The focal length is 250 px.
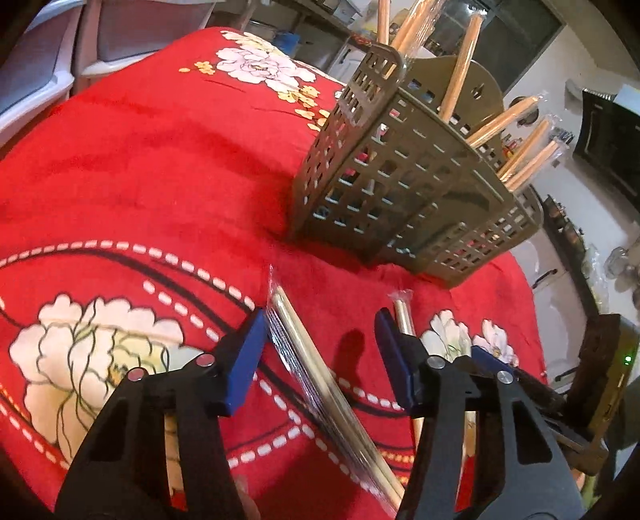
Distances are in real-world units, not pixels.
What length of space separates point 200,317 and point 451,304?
0.198 metres

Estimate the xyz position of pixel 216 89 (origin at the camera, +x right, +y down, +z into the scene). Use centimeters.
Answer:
(-11.3, -18.1, 20.8)

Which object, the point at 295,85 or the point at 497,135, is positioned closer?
the point at 497,135

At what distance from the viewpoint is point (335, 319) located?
0.433ft

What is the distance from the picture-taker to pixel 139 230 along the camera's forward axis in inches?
3.92

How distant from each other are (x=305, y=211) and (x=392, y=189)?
51mm

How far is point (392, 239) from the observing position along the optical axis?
6.41 inches

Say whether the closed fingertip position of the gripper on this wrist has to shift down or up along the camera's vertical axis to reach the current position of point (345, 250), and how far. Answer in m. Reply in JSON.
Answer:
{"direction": "up", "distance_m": 0.038}

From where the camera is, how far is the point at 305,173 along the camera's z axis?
6.39 inches

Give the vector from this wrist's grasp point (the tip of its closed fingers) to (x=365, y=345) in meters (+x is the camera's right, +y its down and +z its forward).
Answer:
(0.027, 0.016, 0.001)

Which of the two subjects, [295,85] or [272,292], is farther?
[295,85]

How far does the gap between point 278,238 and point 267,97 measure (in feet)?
0.696

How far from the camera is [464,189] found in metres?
0.125

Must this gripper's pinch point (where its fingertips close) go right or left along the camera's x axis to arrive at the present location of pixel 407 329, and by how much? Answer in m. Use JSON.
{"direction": "right", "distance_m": 0.057}

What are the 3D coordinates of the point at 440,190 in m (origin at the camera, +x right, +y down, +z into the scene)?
(0.068, -0.036, 0.123)

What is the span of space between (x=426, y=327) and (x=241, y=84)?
0.324m

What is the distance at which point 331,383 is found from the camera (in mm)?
108

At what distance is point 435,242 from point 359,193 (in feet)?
0.257

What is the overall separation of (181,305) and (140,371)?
0.038 meters

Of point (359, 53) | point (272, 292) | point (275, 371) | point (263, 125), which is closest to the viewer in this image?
point (275, 371)

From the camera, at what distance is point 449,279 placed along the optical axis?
0.691ft

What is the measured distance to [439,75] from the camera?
0.122 meters

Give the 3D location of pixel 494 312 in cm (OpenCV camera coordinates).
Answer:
(21.3, 7.0, 23.9)

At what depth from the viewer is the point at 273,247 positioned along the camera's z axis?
13.9cm

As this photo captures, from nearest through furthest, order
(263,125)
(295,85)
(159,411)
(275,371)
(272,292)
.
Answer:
(159,411) → (275,371) → (272,292) → (263,125) → (295,85)

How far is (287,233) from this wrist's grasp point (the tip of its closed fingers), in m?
0.055
